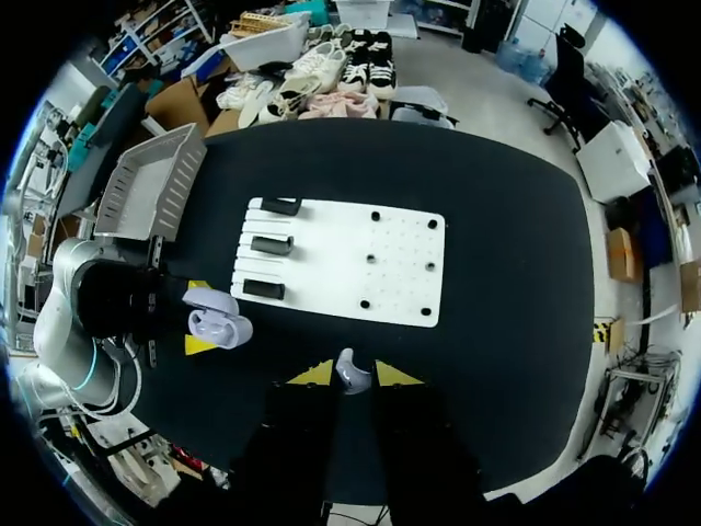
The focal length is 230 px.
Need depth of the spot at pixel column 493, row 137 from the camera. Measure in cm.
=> It's roughly 118.1 centimetres from the lens.
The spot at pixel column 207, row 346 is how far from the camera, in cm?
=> I'd say 15.2 centimetres.
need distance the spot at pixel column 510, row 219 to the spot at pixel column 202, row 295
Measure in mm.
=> 418 millimetres or so.
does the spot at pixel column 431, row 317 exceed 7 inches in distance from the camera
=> yes
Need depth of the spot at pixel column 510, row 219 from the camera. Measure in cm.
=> Depth: 31.2 centimetres.
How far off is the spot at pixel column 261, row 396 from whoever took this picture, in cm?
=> That's 29.7 centimetres.
